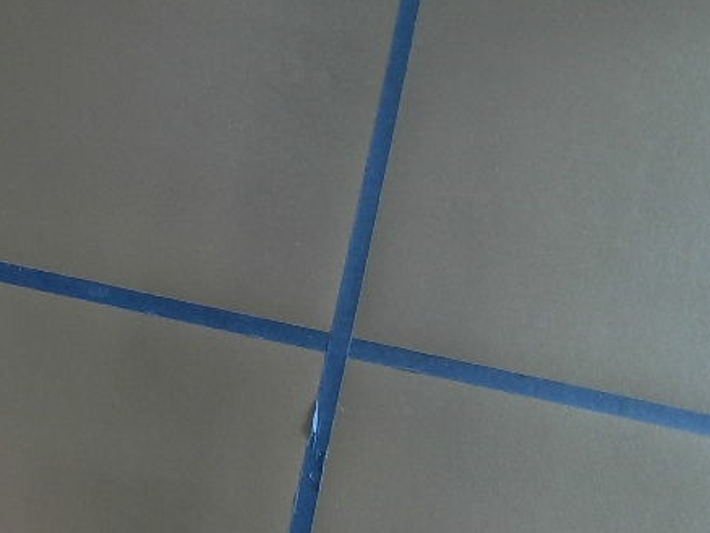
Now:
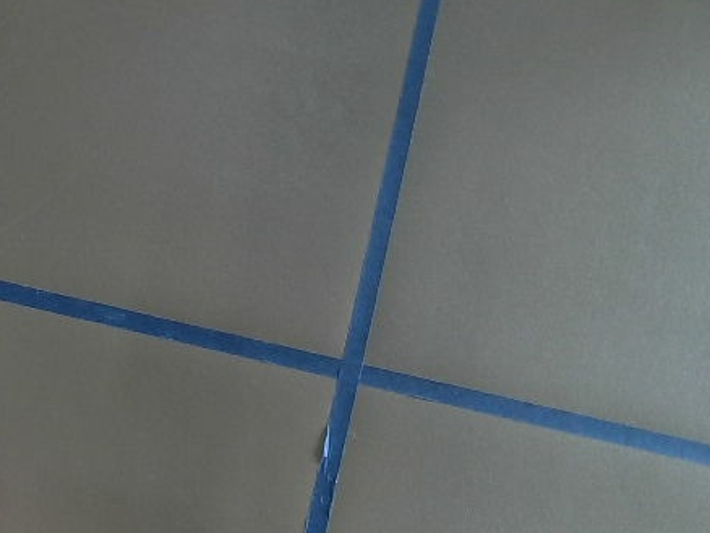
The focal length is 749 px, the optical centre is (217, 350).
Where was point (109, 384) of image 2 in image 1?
[93, 361]
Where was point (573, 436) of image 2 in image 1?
[566, 407]
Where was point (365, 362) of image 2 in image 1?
[353, 335]
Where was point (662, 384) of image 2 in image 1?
[656, 353]
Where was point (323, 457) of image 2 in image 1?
[312, 432]
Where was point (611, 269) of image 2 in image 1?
[604, 237]
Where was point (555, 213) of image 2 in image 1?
[546, 180]
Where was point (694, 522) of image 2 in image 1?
[690, 492]
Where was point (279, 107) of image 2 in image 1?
[264, 76]
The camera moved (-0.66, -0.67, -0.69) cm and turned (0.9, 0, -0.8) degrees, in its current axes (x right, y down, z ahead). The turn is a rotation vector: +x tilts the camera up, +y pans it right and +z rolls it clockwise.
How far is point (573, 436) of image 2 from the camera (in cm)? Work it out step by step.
Same point in image 1: (566, 407)
Lens distortion: small
Without the rotation = (566, 407) rotated by (-0.9, 0, 0.8) degrees = (566, 424)
Parallax in y = 424 − 436 = -12 px
Pixels from centre = 424 − 350 = 74 px
Depth = (focal length × move down − pixels from centre × move ahead) ÷ parallax = (749 × (-0.67) − 74 × (-0.69)) ÷ (-12) = (-501.83 − (-51.06)) ÷ (-12) = -450.77 ÷ (-12) = 37.6 cm
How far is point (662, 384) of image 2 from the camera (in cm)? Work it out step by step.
Same point in image 1: (656, 353)
Lens distortion: small
Without the rotation = (656, 353) rotated by (-0.9, 0, 0.8) degrees = (656, 371)
Parallax in y = 371 − 384 = -13 px
Pixels from centre = 371 − 350 = 21 px
Depth = (focal length × move down − pixels from centre × move ahead) ÷ parallax = (749 × (-0.67) − 21 × (-0.69)) ÷ (-13) = (-501.83 − (-14.49)) ÷ (-13) = -487.34 ÷ (-13) = 37.5 cm
